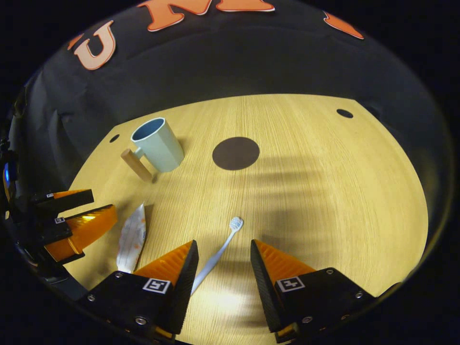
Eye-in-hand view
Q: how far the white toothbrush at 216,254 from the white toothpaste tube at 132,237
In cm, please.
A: ~13.5 cm
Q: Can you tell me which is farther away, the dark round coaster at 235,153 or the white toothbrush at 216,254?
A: the dark round coaster
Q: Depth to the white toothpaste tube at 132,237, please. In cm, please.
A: ~19.6 cm
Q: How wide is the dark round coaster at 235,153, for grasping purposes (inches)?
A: ~3.6 in
